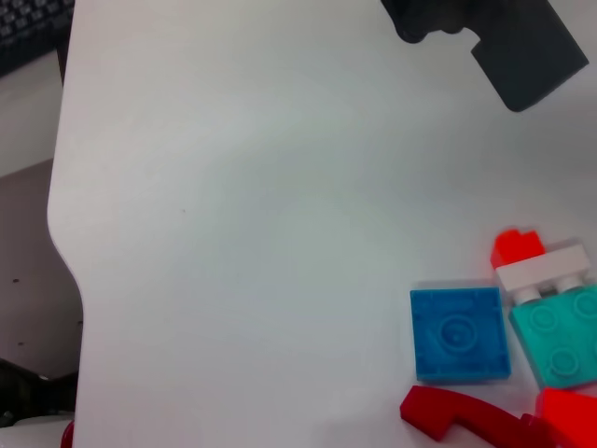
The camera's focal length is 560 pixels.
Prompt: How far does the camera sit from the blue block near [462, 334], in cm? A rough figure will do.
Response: 20 cm

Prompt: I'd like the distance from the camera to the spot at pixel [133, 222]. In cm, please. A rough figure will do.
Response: 26 cm

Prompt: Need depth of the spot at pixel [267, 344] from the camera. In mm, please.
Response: 226 mm

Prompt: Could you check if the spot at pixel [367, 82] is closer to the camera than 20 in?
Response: Yes

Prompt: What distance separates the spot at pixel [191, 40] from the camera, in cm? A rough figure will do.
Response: 31 cm

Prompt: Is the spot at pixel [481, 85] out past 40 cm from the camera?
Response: No

